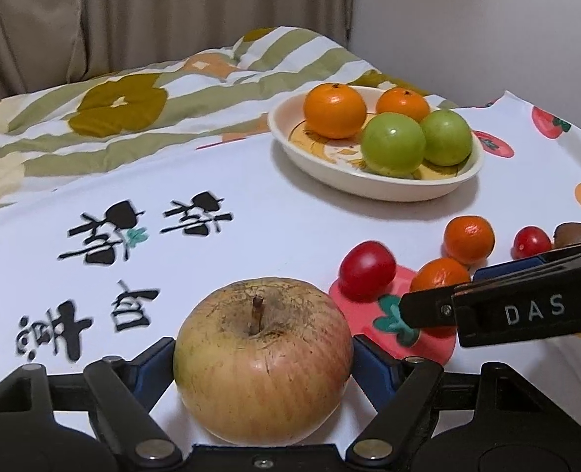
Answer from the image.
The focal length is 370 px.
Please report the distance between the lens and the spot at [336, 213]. 26.9 cm
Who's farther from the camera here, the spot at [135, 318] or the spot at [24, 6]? the spot at [24, 6]
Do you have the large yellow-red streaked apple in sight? yes
